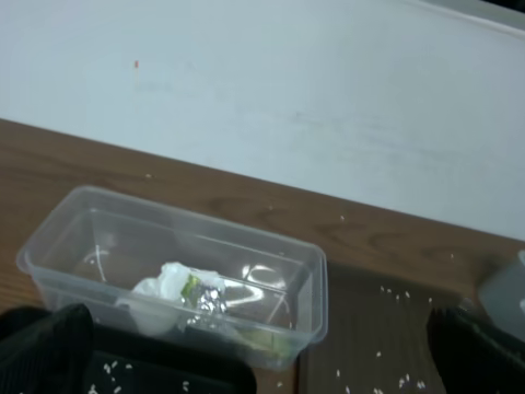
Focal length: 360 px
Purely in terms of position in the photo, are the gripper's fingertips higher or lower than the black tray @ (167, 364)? higher
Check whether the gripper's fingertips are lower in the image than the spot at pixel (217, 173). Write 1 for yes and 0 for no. 1
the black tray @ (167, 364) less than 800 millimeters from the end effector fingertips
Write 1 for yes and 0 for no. 1
